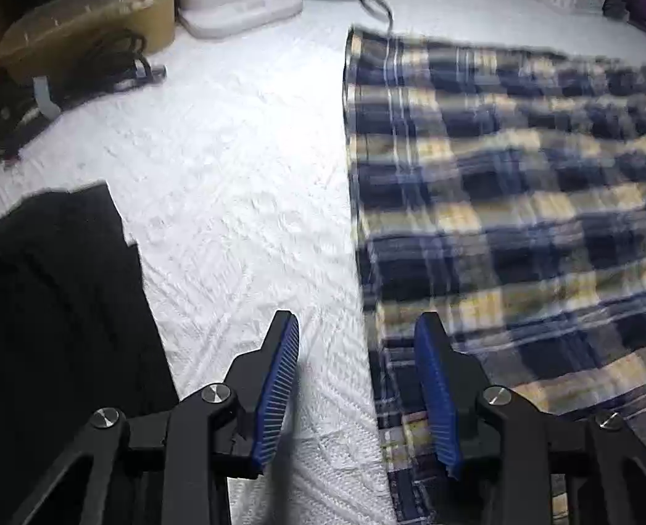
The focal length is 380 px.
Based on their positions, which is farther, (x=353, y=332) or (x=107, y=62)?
(x=107, y=62)

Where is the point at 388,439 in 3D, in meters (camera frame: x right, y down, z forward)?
(0.021, 0.060, 0.118)

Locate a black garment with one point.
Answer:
[9,313]

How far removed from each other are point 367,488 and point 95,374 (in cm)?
10.1

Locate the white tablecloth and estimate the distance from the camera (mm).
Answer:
(250, 165), 182 mm

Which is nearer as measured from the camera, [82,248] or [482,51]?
[82,248]

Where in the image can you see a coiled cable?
(65, 79)

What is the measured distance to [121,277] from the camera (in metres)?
0.14

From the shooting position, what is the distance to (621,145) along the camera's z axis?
0.17 meters

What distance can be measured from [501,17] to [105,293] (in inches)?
15.29

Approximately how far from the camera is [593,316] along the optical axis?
0.13 m

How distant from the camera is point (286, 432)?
0.398ft

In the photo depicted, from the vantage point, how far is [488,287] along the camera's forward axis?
139 millimetres

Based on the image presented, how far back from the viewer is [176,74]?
23.1 centimetres

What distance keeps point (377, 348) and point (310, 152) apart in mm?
104

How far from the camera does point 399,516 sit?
10.3 cm

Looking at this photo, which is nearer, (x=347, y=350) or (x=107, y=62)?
(x=347, y=350)

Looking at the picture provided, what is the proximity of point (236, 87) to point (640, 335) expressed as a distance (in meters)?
0.26

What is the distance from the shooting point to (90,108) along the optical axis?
214 mm

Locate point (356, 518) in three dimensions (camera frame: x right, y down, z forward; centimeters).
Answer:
(0.9, 8.6, 10.6)
